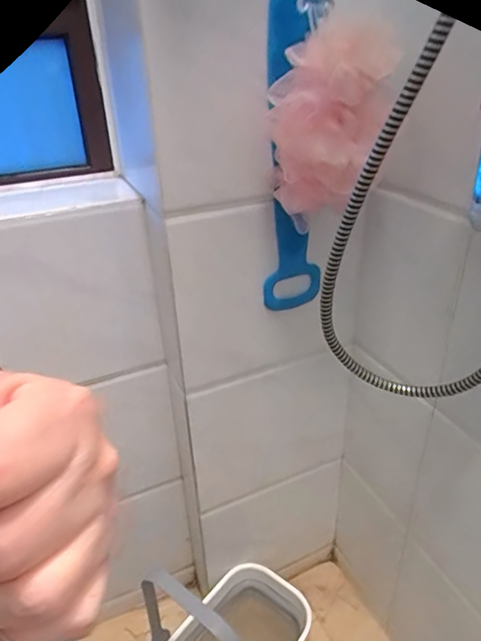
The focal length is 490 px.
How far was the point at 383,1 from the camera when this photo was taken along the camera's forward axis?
51.9 cm

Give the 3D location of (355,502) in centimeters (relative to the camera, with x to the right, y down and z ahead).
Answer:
(24.9, 39.5, 105.8)

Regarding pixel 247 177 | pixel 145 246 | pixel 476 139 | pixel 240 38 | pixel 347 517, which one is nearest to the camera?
pixel 476 139

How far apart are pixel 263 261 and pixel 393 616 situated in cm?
88.3

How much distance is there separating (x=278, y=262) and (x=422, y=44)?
39.7 cm

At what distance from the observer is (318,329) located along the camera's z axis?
900 mm

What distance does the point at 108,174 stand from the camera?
84.5 centimetres

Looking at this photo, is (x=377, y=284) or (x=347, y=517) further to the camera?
(x=347, y=517)

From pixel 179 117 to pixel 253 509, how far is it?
2.744 feet

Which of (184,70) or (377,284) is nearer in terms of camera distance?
(184,70)

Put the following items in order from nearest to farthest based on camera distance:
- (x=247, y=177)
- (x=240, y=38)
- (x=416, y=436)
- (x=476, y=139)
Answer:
1. (x=476, y=139)
2. (x=240, y=38)
3. (x=247, y=177)
4. (x=416, y=436)

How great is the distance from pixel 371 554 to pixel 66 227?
943mm

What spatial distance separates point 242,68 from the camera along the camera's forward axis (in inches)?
21.61

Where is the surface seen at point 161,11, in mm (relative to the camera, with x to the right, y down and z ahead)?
(-84, -329, 520)

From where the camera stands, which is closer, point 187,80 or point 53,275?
point 187,80

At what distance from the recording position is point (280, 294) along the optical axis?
31.44 inches

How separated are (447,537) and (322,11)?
0.814 metres

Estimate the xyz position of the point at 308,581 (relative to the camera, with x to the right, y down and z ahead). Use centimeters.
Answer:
(16.9, 64.4, 120.7)

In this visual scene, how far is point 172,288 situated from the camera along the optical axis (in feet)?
2.389

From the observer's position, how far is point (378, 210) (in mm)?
775

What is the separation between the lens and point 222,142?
0.611 m

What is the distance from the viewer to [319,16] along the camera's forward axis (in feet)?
1.764

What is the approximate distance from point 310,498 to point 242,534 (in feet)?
0.565
